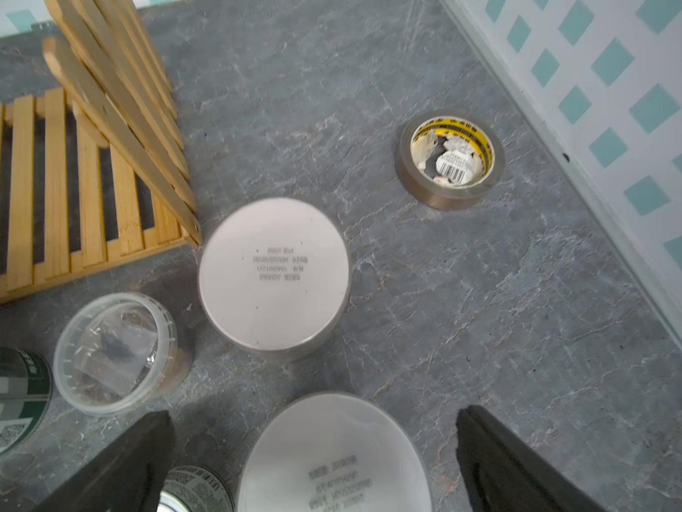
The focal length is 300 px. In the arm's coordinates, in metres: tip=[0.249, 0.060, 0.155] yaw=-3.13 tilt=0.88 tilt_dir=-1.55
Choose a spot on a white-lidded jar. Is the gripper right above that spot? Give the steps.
White-lidded jar: at (276, 269)
Going straight down, the gripper lands at: (316, 425)
Offset right in the picture: about -0.022 m
Offset up in the picture: about 0.072 m
Picture right, in the arm's axes = (cos(yaw), sin(yaw)) = (cos(-3.13), sin(-3.13)) = (-1.000, -0.012)
Picture up, in the arm's axes = (-sin(yaw), cos(yaw)) = (0.012, -1.000)
Move = offset right * picture right + offset up * picture up = -0.022 * (-1.000, -0.012) + 0.072 * (0.012, -1.000) = (0.023, -0.072) m
Goal = tip + move = (0.249, 0.060) + (0.023, -0.072) = (0.272, -0.012) m
Distance to move = sqrt(0.023^2 + (-0.072)^2) = 0.076 m
Lined up (within 0.02 m)? 0.076 >= 0.02, so no
